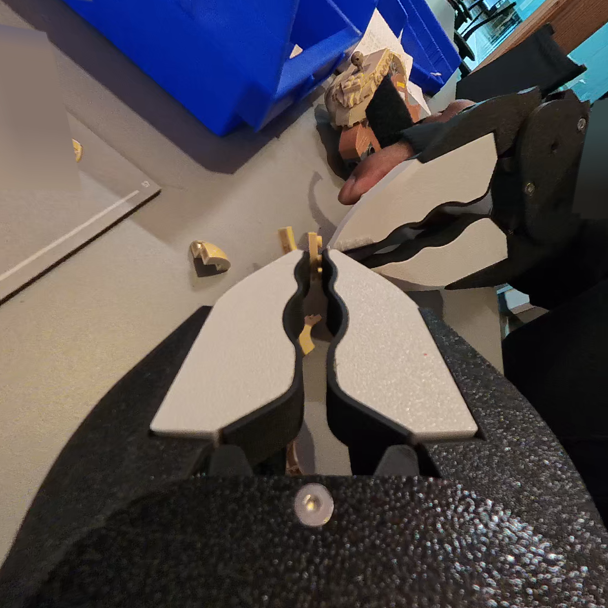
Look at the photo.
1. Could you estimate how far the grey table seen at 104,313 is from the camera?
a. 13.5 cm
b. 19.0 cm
a
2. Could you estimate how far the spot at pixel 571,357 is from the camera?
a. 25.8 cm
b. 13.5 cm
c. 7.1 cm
a
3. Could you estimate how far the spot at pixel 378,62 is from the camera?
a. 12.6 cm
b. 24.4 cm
b
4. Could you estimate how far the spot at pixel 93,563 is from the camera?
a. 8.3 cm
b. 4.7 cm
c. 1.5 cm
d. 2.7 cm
b
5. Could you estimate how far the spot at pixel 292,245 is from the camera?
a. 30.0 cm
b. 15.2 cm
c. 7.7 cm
b
